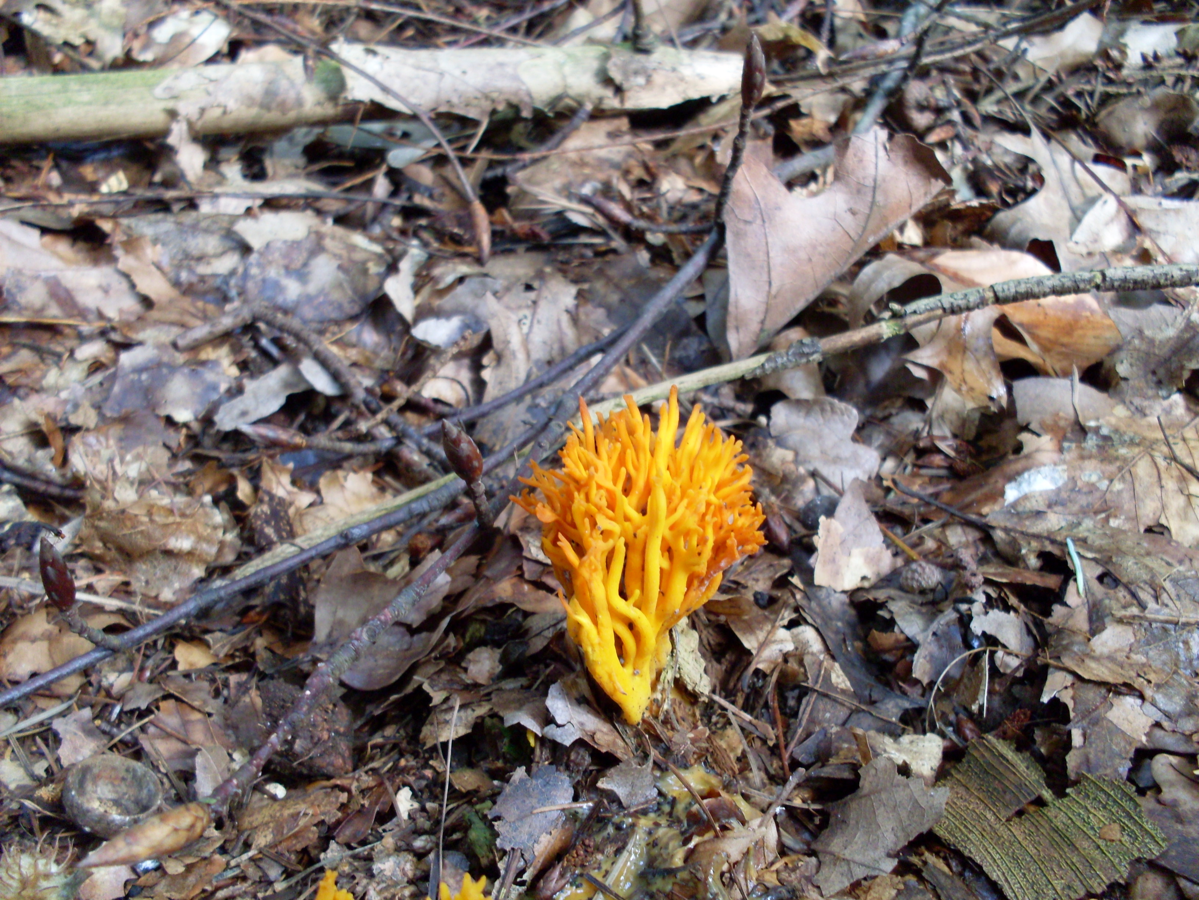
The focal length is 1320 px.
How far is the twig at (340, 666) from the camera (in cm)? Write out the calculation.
Opposite edges: (475, 521), (210, 812)
Real size ≈ 7.2 cm
Size in the image = sqrt((475 - 210)^2 + (812 - 521)^2) = 394 px
Distance = focal length * real size / size in the image = 1320 * 7.2 / 394 = 24.1 cm
